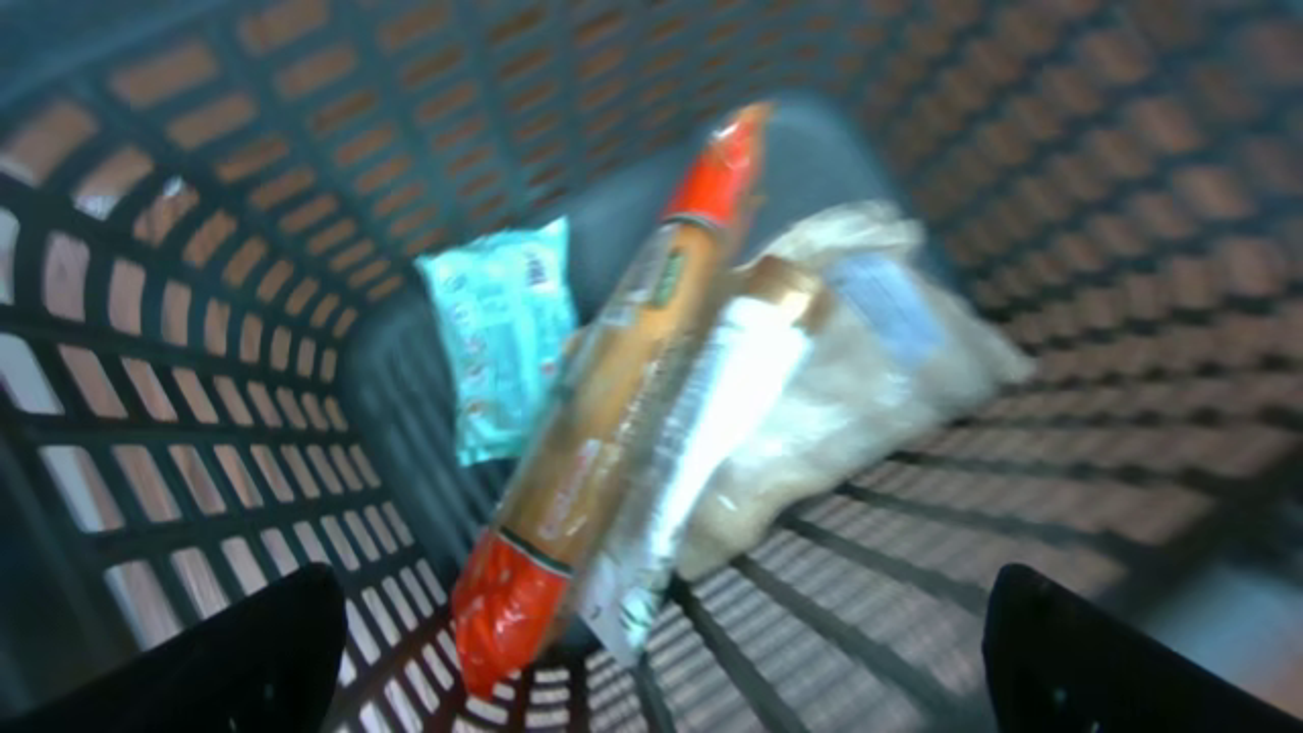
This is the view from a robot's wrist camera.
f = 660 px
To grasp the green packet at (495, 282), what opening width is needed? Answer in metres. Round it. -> Approximately 0.07 m.
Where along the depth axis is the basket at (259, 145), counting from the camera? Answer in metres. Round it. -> Approximately 0.23 m.
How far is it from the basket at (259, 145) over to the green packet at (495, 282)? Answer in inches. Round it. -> Approximately 6 in.
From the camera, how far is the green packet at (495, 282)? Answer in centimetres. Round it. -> Approximately 37 cm.
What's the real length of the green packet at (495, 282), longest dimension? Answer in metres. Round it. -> Approximately 0.11 m.
